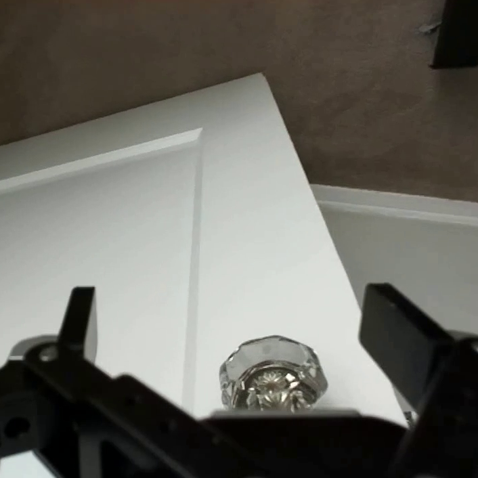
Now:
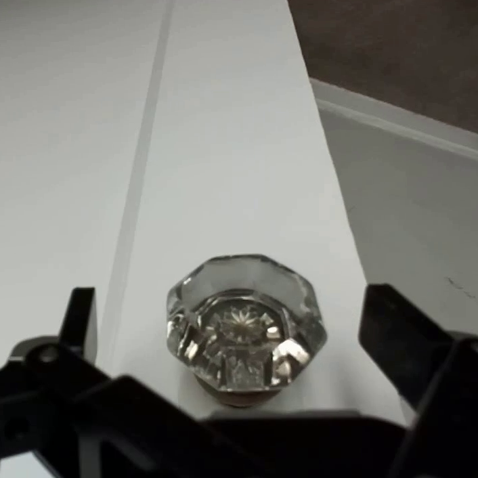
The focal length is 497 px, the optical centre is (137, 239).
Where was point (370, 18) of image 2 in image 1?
[380, 130]
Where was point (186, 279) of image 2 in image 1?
[230, 359]
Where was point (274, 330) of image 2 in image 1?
[295, 382]
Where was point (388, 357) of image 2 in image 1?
on the gripper
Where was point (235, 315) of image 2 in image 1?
[266, 377]
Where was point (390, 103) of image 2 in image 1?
[423, 195]
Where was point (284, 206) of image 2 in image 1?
[307, 303]
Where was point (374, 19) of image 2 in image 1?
[384, 130]
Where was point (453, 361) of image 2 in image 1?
on the gripper
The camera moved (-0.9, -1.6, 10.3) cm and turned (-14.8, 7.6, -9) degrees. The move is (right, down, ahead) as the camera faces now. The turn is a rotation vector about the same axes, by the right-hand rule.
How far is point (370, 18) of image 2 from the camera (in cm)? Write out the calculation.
Match in image 1: (380, 130)
Lens distortion: small
Corrected for the turn = (380, 130) rotated by (14.8, -7.6, 9) degrees = (343, 33)
Parallax in x = 343 − 370 = -27 px
Pixels from centre = 343 − 137 = 206 px
Depth = (focal length × move right − pixels from centre × move ahead) ÷ parallax = (497 × (-0.9) − 206 × 10.3) ÷ (-27) = (-447.3 − 2121.8) ÷ (-27) = -2569.1 ÷ (-27) = 95.2 cm
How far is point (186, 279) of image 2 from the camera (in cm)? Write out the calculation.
Match in image 1: (230, 359)
Lens distortion: small
Corrected for the turn = (230, 359) rotated by (14.8, -7.6, 9) degrees = (152, 235)
Parallax in y = 235 − 279 = -44 px
Pixels from centre = 235 − 239 = -4 px
Depth = (focal length × move down − pixels from centre × move ahead) ÷ parallax = (497 × (-1.6) − (-4) × 10.3) ÷ (-44) = (-795.2 − (-41.2)) ÷ (-44) = -754 ÷ (-44) = 17.1 cm
